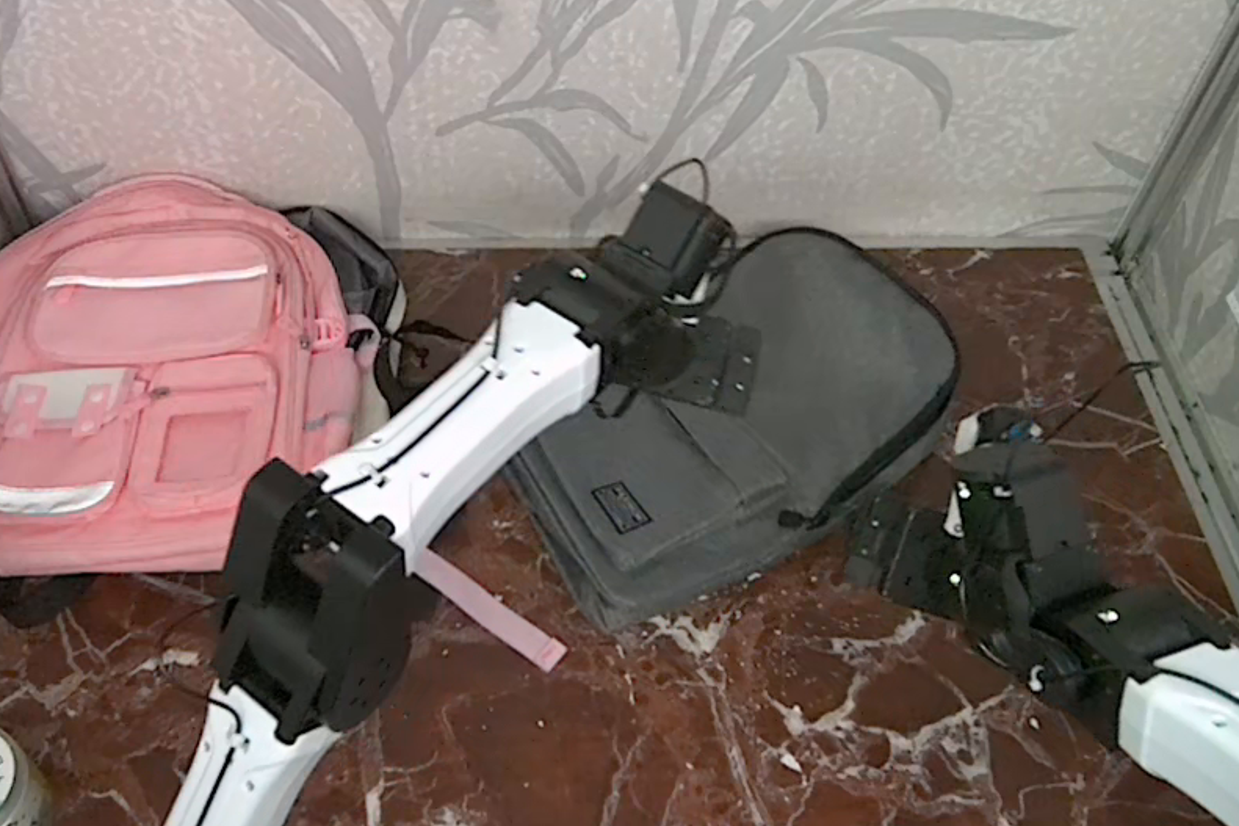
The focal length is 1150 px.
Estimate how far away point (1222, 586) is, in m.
0.983
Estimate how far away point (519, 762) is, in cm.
88.7
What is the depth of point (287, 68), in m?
1.107
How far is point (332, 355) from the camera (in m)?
1.067
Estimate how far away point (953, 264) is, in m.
1.222
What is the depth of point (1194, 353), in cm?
117.9
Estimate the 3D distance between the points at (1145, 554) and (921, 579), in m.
0.356
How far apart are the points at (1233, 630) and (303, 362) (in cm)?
82.1
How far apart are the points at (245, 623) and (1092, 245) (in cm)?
103.7
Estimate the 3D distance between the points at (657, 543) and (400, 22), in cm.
52.9
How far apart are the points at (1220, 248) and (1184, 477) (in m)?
0.246
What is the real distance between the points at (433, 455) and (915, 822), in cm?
51.6
